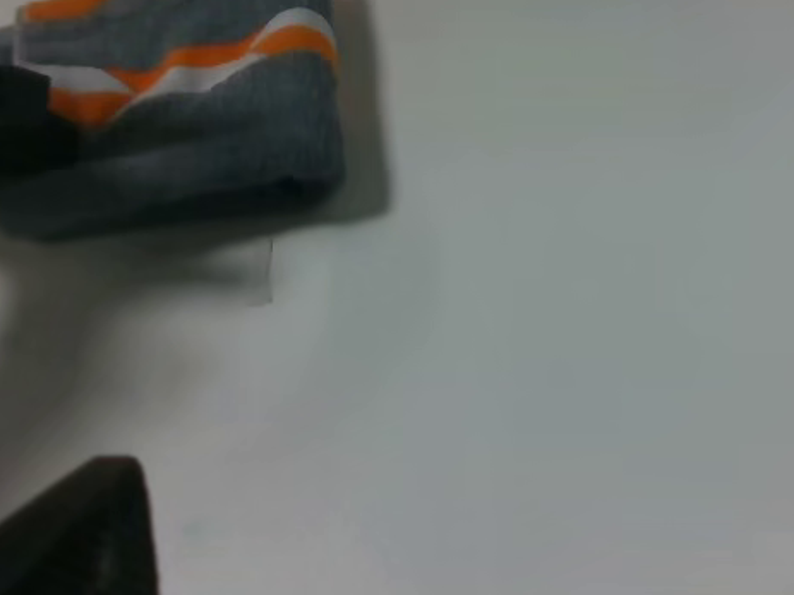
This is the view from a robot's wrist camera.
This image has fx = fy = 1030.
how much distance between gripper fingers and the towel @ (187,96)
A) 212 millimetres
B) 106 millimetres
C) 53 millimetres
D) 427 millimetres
D
